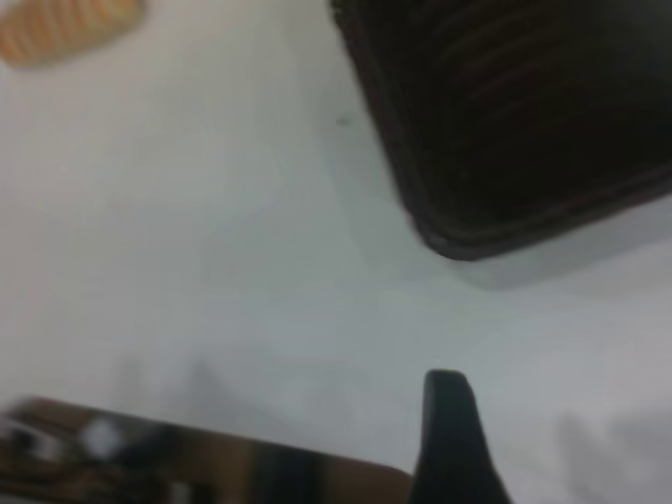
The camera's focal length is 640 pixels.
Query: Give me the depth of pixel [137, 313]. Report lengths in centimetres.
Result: 50.6 cm
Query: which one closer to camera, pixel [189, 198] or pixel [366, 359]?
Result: Pixel [366, 359]
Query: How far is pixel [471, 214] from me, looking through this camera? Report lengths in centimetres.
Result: 35.8 cm
